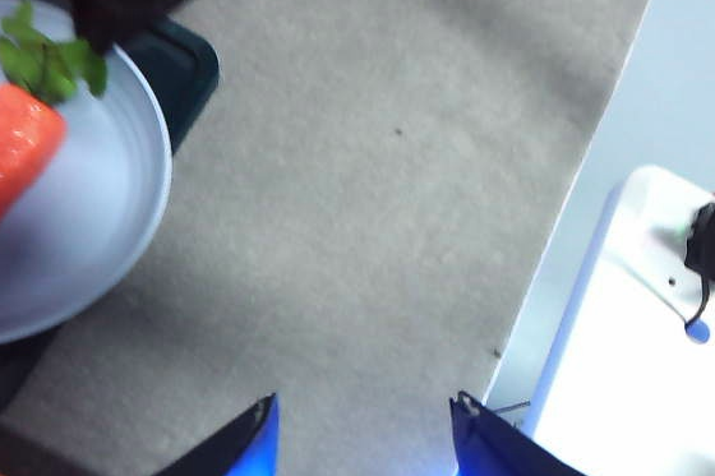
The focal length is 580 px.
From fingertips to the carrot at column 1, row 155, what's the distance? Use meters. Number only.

0.268

